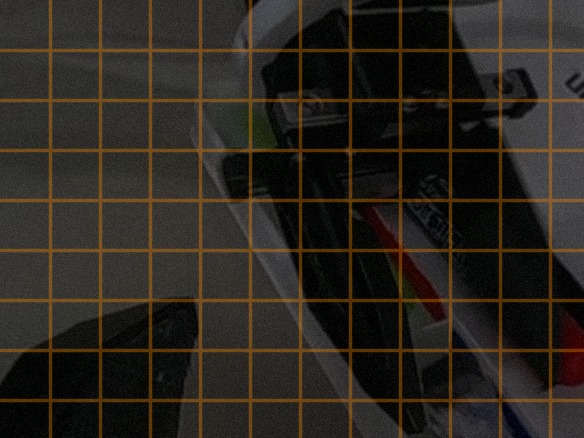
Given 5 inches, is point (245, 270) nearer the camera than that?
No
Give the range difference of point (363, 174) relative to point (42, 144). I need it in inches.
-3.8
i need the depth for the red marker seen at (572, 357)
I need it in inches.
9.0
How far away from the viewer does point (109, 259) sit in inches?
11.0
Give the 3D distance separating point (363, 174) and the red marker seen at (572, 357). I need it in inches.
3.2
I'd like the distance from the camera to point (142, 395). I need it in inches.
3.5
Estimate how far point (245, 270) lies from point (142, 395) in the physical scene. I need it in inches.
7.3
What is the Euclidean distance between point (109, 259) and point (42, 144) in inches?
2.6
